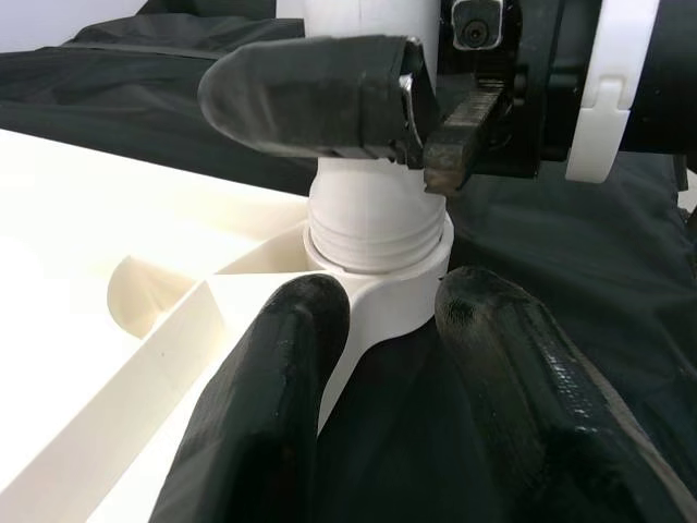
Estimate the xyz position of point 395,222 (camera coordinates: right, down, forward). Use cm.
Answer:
(1.3, -1.2, 14.6)

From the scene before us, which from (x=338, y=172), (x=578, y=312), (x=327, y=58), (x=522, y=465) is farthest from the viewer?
(x=578, y=312)

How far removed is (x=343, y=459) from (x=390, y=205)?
0.277ft

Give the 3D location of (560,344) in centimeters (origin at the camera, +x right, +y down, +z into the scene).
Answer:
(3.0, 1.2, 6.6)

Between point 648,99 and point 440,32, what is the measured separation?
2.04 inches

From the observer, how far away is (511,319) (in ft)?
0.230

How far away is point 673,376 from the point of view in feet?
0.562

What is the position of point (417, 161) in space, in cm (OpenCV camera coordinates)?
(1.3, -2.1, 9.6)

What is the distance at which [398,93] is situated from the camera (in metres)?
0.086

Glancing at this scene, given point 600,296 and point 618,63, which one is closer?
point 618,63

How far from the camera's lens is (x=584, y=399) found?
5.8cm

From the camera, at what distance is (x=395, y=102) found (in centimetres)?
8.7

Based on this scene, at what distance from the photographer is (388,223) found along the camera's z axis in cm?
14.6

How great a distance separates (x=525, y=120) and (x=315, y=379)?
0.079 metres

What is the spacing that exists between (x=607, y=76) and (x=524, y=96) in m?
0.017

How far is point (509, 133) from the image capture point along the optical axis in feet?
0.362

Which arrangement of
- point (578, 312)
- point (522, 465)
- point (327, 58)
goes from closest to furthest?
1. point (522, 465)
2. point (327, 58)
3. point (578, 312)

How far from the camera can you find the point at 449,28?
0.375ft

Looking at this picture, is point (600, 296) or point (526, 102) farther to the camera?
point (600, 296)

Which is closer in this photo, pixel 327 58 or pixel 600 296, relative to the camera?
pixel 327 58

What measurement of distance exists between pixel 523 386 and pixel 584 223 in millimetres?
198

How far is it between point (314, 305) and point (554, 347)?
0.134 ft

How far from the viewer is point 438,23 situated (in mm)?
110
